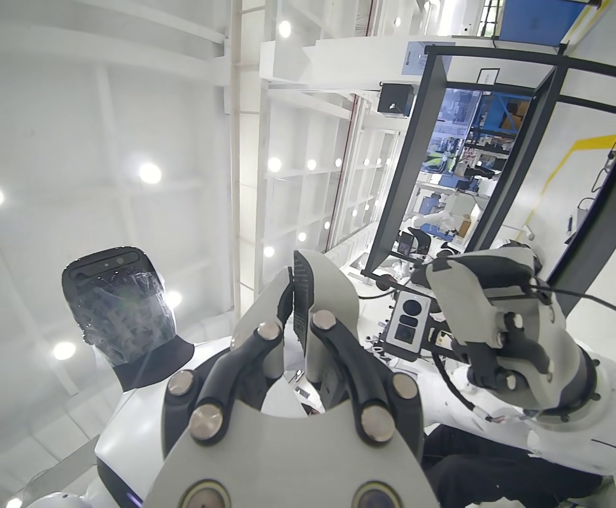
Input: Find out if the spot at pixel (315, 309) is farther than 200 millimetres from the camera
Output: no
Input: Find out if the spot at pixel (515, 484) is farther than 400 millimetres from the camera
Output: yes
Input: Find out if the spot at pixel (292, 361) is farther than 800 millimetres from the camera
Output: no
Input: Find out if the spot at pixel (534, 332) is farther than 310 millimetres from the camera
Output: no
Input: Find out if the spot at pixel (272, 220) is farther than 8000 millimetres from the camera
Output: no
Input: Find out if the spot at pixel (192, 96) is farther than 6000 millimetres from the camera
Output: no
